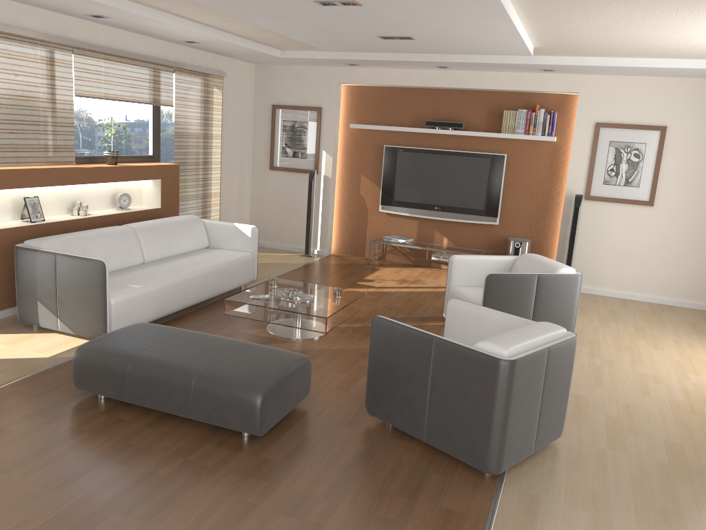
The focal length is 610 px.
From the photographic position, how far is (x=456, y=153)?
777 cm

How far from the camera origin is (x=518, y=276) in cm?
494

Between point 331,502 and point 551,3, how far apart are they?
335 cm

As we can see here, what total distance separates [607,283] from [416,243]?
2.35m

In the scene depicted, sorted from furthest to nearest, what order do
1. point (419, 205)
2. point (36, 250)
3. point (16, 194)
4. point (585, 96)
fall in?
point (419, 205) > point (585, 96) > point (16, 194) > point (36, 250)

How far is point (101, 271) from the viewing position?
4408 millimetres

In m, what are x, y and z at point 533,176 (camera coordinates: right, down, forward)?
(2.24, -1.10, 7.57)

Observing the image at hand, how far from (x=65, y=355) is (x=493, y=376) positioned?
10.0 feet

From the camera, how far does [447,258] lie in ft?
25.4

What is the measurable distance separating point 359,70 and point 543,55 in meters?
2.48

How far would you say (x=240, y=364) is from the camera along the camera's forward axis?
3480 mm

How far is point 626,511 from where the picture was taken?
115 inches

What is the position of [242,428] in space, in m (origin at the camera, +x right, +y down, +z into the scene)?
(-0.59, 0.87, 3.27)

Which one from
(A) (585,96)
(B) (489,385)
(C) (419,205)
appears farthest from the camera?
(C) (419,205)

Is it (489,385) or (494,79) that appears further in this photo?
(494,79)

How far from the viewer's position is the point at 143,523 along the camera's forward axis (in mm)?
2585

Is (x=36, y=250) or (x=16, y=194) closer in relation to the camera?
(x=36, y=250)

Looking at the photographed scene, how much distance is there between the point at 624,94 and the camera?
6.84 meters

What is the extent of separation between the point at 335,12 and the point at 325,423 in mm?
2849

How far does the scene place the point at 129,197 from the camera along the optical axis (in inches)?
253

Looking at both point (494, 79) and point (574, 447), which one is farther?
point (494, 79)

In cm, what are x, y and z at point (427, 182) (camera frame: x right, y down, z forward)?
(97, -107, 797)

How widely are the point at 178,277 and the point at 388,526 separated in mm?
3225
